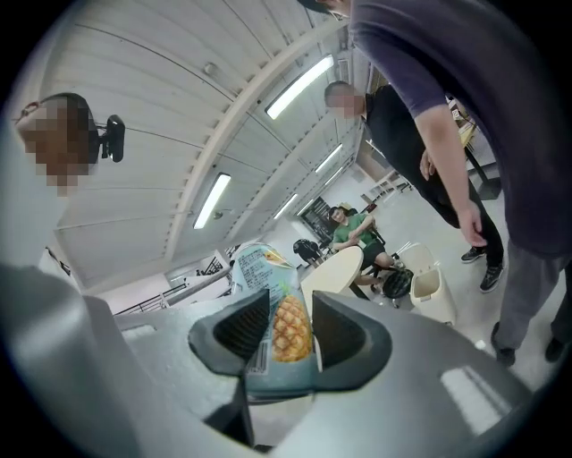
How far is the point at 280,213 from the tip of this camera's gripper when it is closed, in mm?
4396

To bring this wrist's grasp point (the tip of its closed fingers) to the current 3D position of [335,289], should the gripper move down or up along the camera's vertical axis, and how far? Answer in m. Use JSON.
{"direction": "down", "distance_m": 0.306}

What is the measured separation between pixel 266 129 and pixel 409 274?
8.456 feet

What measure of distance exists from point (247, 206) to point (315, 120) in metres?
2.58

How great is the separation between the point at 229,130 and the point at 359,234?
193.0 cm

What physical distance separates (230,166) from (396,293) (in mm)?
2634

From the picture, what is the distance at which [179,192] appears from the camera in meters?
1.59

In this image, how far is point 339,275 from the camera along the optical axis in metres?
0.86

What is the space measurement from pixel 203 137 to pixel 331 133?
3.27m

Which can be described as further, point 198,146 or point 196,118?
point 198,146

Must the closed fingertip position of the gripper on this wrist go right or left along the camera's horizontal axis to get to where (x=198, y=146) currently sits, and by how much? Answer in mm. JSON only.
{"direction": "left", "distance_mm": 1132}

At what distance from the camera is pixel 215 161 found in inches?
66.85

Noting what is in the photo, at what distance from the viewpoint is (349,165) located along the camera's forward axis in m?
4.93

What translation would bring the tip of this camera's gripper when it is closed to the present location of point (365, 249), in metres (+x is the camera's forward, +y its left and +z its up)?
(1.301, -0.826, -0.200)

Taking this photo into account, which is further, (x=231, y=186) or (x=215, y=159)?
(x=231, y=186)

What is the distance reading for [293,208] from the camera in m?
5.18

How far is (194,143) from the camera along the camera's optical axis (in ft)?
4.06

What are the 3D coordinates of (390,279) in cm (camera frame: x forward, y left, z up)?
(104.6, -90.4, -48.9)

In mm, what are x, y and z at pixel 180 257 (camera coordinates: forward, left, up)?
(2539, 2575, -699)

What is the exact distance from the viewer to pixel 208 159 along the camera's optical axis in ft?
4.57

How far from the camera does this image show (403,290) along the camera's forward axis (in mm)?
819

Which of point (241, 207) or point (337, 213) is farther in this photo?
point (241, 207)

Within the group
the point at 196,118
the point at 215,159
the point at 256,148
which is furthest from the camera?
the point at 256,148

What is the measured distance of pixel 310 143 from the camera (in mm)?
2695

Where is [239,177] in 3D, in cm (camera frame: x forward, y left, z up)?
(235.8, 98.4, 92.3)

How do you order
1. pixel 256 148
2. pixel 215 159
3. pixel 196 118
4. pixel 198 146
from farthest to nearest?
1. pixel 256 148
2. pixel 215 159
3. pixel 198 146
4. pixel 196 118

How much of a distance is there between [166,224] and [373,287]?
3.20m
